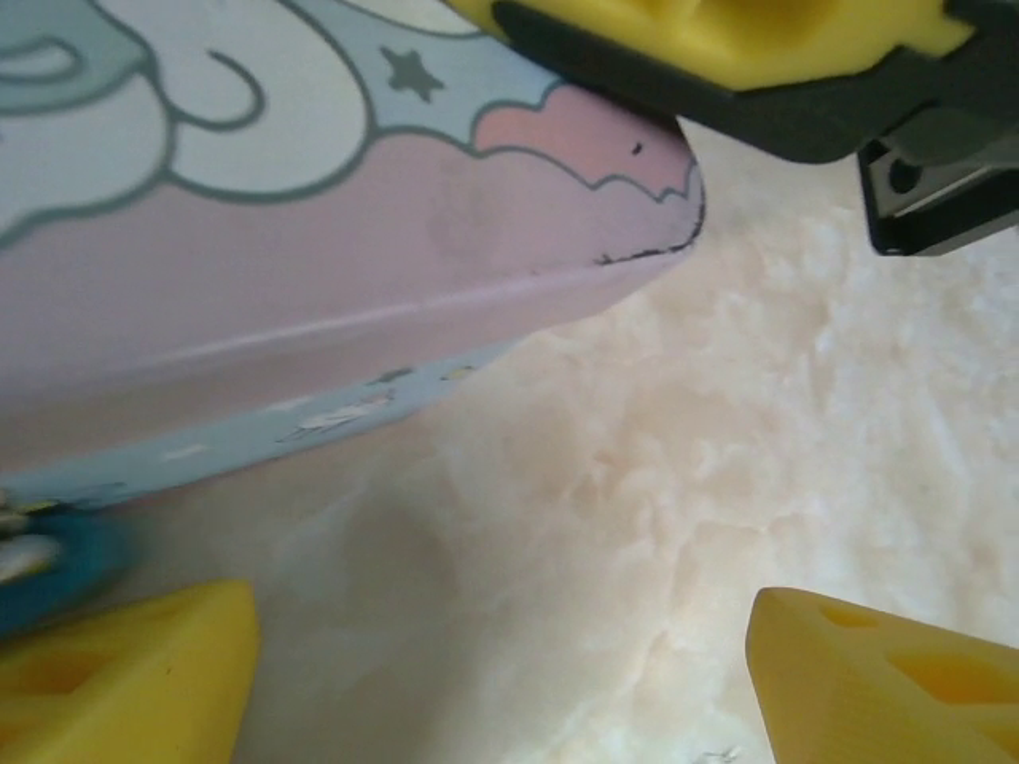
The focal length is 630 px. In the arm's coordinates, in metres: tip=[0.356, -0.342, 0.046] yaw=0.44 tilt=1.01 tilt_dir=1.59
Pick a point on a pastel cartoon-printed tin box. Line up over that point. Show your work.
Pastel cartoon-printed tin box: at (284, 214)
Where the gripper would land: (420, 626)
Gap right in the image ≈ -0.048 m
Gap up in the image ≈ 0.022 m
Image right, in the arm's axes = (cos(yaw), sin(yaw)) = (cos(0.44), sin(0.44)) = (0.905, 0.426)
Image up, in the arm's axes = (-sin(yaw), cos(yaw)) = (-0.426, 0.905)
Move = gap right × image right + gap up × image up = -0.048 × (0.905, 0.426) + 0.022 × (-0.426, 0.905) = (-0.053, -0.001) m
Target = tip + move = (0.356, -0.342) + (-0.053, -0.001) = (0.303, -0.343) m
Length of the move = √((-0.053)² + (-0.001)²) = 0.053 m
Lined up to begin with (within 0.02 m)? 0.053 ≥ 0.02, so no
